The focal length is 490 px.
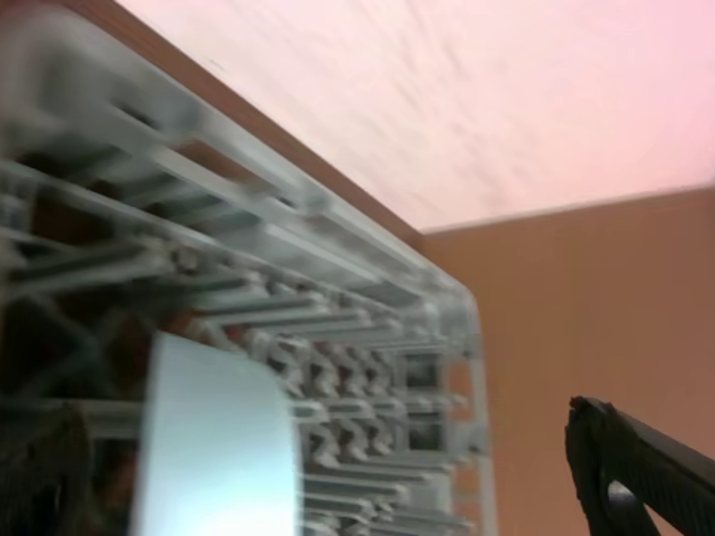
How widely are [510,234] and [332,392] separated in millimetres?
390

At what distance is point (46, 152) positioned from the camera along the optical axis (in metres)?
0.184

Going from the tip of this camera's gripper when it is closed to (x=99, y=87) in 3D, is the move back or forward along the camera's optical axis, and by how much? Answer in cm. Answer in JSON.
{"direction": "forward", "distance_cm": 5.3}

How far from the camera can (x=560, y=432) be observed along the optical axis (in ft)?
1.954

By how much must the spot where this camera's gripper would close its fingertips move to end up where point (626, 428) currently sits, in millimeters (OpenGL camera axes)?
(52, 8, 12)

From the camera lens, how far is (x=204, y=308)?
0.914 ft

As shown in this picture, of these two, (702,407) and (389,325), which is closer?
(389,325)

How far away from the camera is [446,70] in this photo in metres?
0.347

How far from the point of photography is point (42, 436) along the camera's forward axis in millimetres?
76

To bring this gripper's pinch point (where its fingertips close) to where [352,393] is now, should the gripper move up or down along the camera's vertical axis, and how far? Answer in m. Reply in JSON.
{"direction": "down", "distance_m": 0.073}

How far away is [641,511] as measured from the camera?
0.280 ft

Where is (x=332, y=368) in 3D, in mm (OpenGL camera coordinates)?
(-21, -82, -396)

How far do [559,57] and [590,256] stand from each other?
341mm

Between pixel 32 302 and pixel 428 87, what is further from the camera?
pixel 428 87

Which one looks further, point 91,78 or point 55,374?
point 55,374

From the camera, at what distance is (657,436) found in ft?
0.259

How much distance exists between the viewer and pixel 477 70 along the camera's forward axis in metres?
0.351

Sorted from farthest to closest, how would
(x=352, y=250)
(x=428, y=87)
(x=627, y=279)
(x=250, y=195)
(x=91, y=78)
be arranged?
(x=627, y=279) > (x=428, y=87) > (x=352, y=250) > (x=250, y=195) > (x=91, y=78)

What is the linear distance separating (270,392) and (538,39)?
28.9 centimetres

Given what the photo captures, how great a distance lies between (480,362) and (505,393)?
0.141 metres

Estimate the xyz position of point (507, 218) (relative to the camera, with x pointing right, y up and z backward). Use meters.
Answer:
(0.200, 0.067, -0.669)

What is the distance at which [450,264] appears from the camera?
69.8cm

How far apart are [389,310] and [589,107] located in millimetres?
252

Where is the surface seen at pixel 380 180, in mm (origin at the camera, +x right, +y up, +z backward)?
(24, 95, -530)

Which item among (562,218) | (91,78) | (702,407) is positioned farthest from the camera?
(562,218)

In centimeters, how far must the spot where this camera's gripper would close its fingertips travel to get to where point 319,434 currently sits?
29.5

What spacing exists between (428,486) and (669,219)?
1.367 feet
